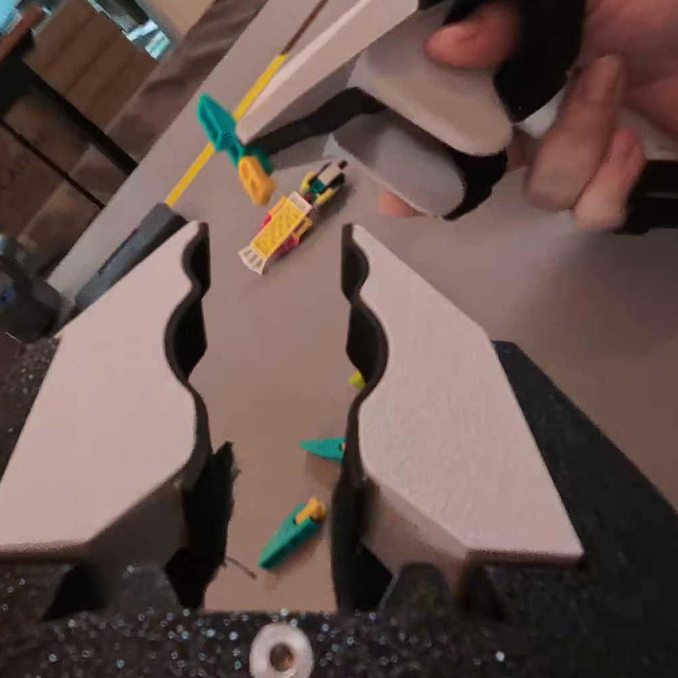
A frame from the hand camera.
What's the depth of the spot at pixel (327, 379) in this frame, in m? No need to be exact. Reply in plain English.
The range from the camera to the spot at pixel (327, 379) is 0.30 m.
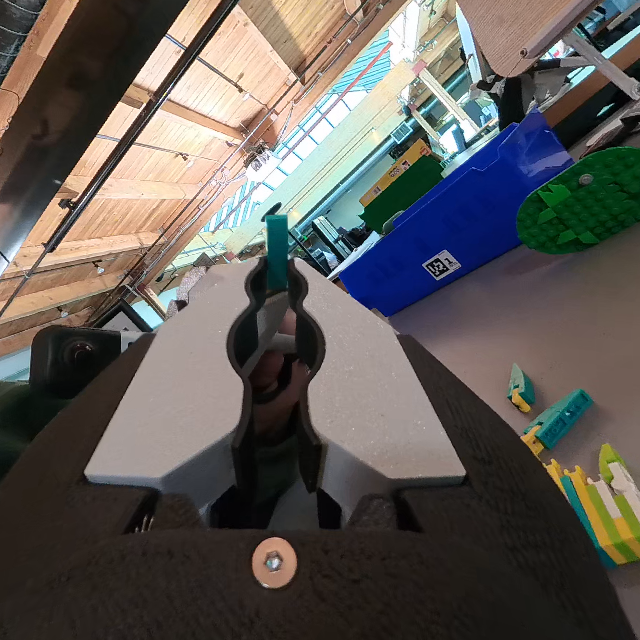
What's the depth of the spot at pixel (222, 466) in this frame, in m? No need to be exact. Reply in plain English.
The range from the camera to the spot at pixel (222, 466) is 0.07 m.
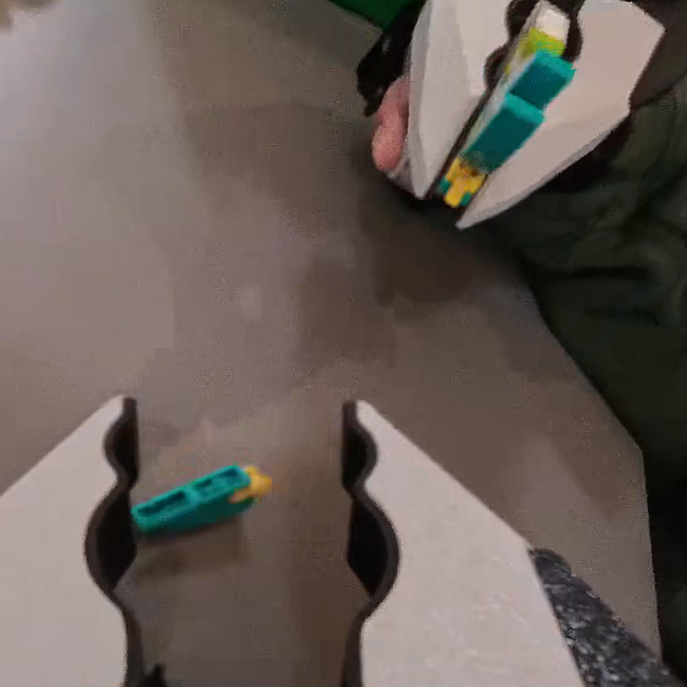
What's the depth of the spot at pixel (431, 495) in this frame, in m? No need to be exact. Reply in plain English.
The range from the camera to the spot at pixel (431, 495) is 0.10 m.
